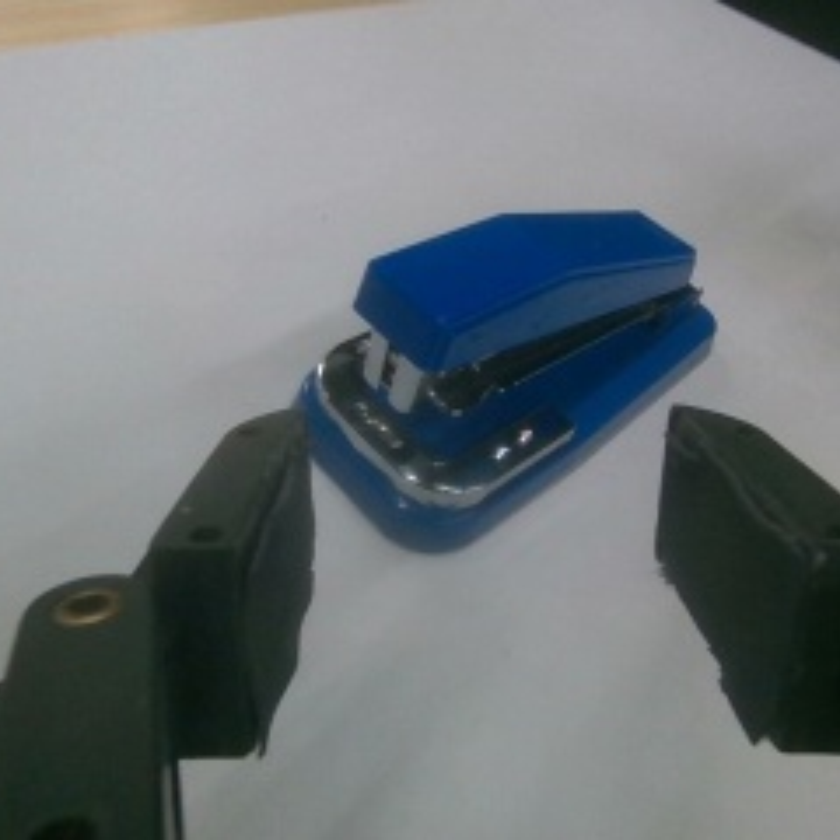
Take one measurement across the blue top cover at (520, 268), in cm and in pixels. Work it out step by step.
True span ≈ 2.8 cm
Opposite edges: (501, 214), (543, 332)
Span in pixels = √((543 − 501)² + (332 − 214)²) = 125 px
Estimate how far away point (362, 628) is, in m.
0.158
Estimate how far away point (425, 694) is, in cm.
15.0
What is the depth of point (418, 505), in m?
0.168
